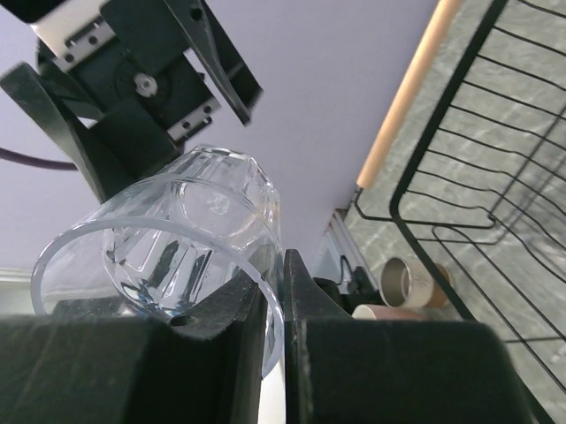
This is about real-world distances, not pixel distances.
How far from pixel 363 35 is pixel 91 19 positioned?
57.1 cm

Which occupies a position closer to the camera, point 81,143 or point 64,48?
point 81,143

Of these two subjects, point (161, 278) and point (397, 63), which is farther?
point (397, 63)

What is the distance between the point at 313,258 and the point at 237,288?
914 mm

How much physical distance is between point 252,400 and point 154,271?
3.25 inches

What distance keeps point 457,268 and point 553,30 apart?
1.076 ft

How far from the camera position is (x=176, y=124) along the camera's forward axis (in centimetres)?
26.5

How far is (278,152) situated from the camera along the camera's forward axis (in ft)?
2.58

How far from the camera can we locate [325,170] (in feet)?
2.75

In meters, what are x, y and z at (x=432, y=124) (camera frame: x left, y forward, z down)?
(-0.156, 0.379, -0.093)

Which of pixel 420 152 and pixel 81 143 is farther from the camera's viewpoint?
pixel 420 152

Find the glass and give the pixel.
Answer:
[178,256]

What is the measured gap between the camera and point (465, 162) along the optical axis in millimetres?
511

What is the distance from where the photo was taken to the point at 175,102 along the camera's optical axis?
262 millimetres

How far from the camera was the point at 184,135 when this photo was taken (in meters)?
0.27

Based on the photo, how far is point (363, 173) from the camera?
1.333 feet

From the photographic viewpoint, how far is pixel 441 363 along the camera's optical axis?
31 millimetres

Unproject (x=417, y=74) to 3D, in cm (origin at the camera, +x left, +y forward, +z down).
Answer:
(-12.8, 34.5, -13.6)
